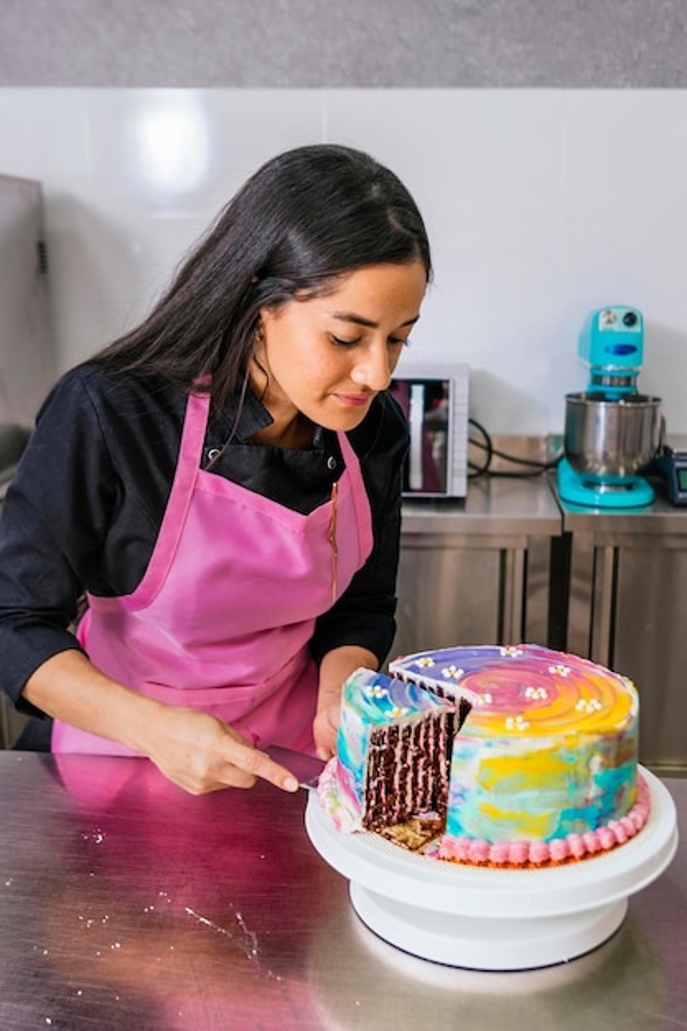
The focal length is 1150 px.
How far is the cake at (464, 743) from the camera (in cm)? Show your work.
Edge pixels: (319, 784), (642, 784)
Real span ≈ 29.1 cm
Span in the image = 642 − 319 = 323 px
Distance = focal length × real span / span in the image = 1150 × 29.1 / 323 = 103.6 cm
